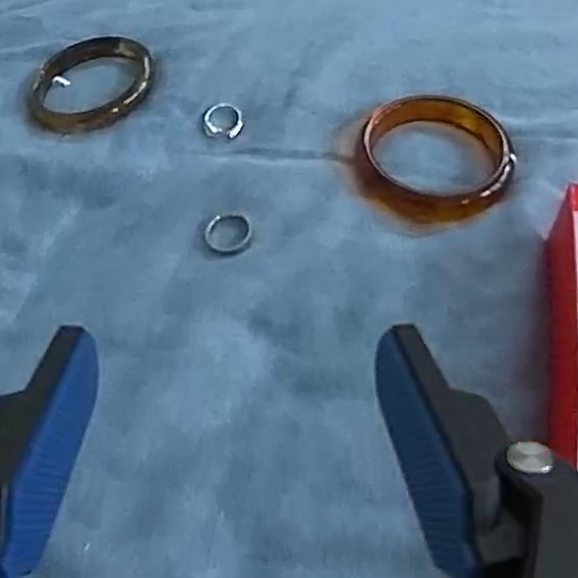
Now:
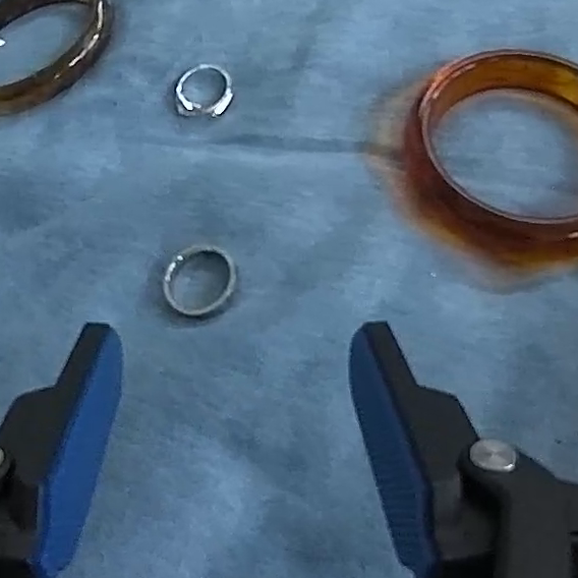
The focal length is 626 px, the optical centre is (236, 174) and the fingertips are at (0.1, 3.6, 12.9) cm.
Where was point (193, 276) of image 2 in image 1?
[224, 230]
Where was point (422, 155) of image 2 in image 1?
[366, 160]
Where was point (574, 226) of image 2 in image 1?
[462, 197]
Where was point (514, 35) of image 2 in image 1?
[431, 85]
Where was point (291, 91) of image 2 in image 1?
[283, 120]
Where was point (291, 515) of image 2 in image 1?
[291, 366]
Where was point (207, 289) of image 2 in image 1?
[233, 237]
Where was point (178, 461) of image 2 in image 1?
[221, 335]
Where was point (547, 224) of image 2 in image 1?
[446, 197]
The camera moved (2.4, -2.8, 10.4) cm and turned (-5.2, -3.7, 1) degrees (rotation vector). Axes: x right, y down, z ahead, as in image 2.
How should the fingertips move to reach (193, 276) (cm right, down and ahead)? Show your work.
Match in image 1: (224, 230)
Lens distortion: small
Without the rotation = (224, 230) rotated by (5.2, 3.7, -1) degrees = (265, 173)
Disparity in y = 173 - 276 = -103 px
Pixels from centre = 173 - 174 = -1 px
Depth = (focal length * move down - pixels from centre * move ahead) / disparity = (626 * (-2.8) - (-1) * 10.4) / (-103) = (-1752.8 - (-10.4)) / (-103) = -1742.4 / (-103) = 16.9 cm
Right of the camera = (x - centre x) * depth / focal length = (193 - 236) * 16.9 / 626 = -1.2 cm
Down from the camera = (y - centre y) * depth / focal length = (276 - 174) * 16.9 / 626 = 2.8 cm
From the fingertips = (right, down, depth) - fingertips = (-1.2, 2.8, 16.9) - (0.1, 3.6, 12.9) = (-1.3, -0.8, 4.0) cm
Between the fingers? no
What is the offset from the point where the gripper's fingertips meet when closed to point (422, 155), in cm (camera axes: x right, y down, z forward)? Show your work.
Match in image 1: (366, 160)
Lens distortion: small
Without the rotation = (366, 160) rotated by (5.2, 3.7, -1) degrees = (409, 100)
Disparity in y = 100 - 155 = -55 px
Pixels from centre = 100 - 174 = -74 px
Depth = (focal length * move down - pixels from centre * move ahead) / disparity = (626 * (-2.8) - (-74) * 10.4) / (-55) = (-1752.8 - (-769.6)) / (-55) = -983.2 / (-55) = 17.9 cm
Right of the camera ≈ 5.5 cm
Down from the camera ≈ -0.6 cm
From the fingertips = (right, down, depth) - fingertips = (5.5, -0.6, 17.9) - (0.1, 3.6, 12.9) = (5.4, -4.2, 5.0) cm
Between the fingers? no
